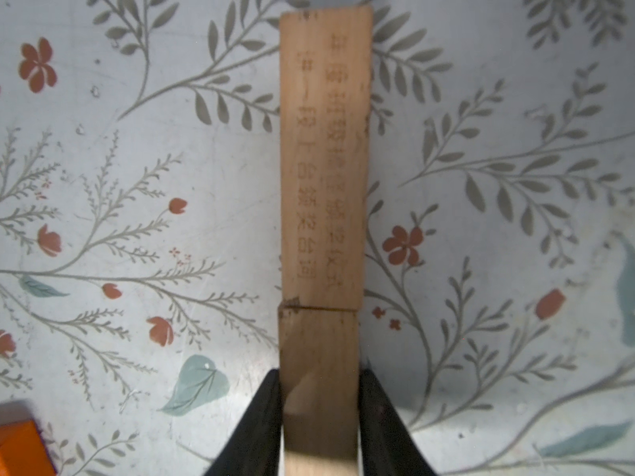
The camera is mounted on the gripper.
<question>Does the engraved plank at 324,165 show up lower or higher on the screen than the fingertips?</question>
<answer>higher</answer>
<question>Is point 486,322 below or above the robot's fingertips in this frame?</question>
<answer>above</answer>
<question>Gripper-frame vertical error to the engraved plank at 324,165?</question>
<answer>up: 71 mm</answer>
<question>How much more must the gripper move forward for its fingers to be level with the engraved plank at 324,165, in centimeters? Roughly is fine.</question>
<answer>1 centimeter</answer>
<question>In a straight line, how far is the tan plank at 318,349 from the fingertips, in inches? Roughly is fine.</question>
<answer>1 inch</answer>
